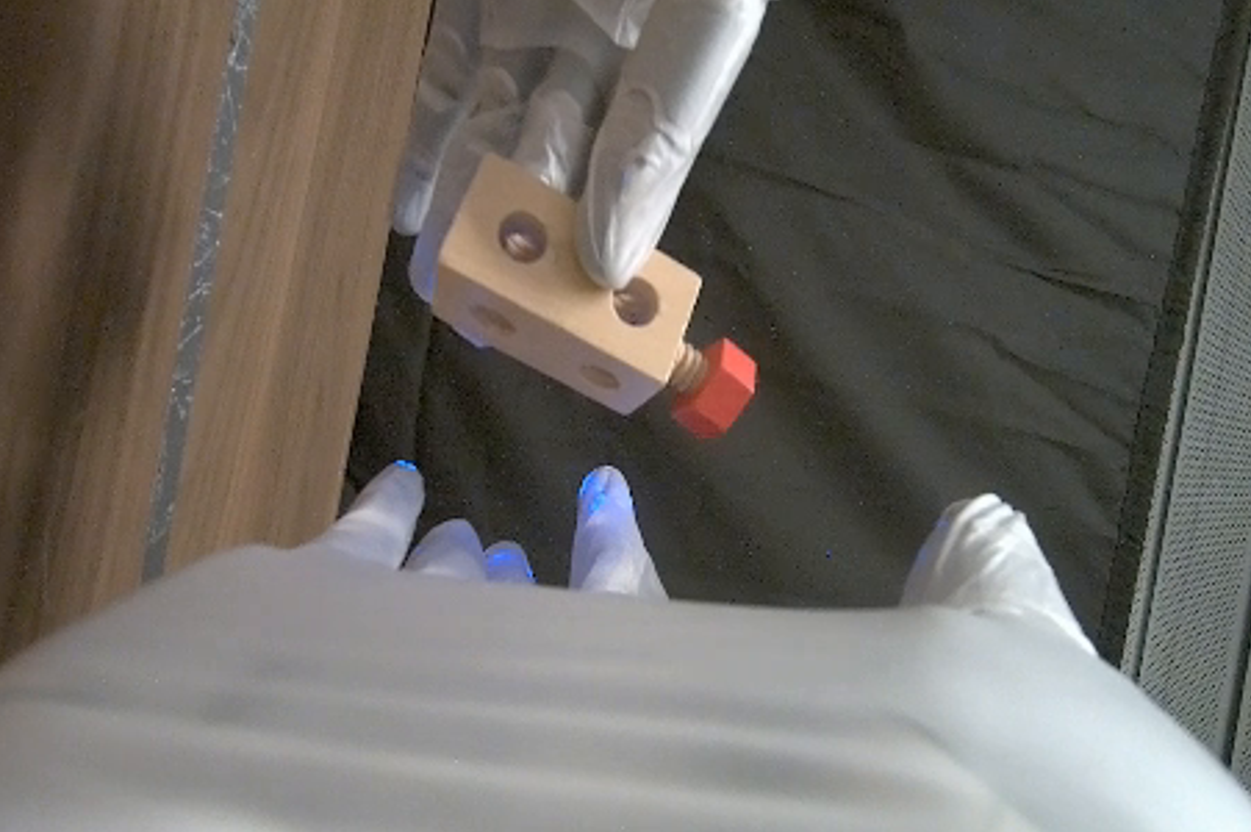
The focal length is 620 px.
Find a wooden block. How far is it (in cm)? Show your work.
Location: (517, 292)
Edge pixels: (450, 232), (681, 347)
Apparent size = √((681 - 450)² + (347 - 232)²) = 258 px
Real size ≈ 6.0 cm
Distance = focal length × real size / apparent size = 620 × 6.0 / 258 = 14.4 cm
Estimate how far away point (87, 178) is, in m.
0.225
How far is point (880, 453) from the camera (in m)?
0.623
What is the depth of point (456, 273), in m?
0.141
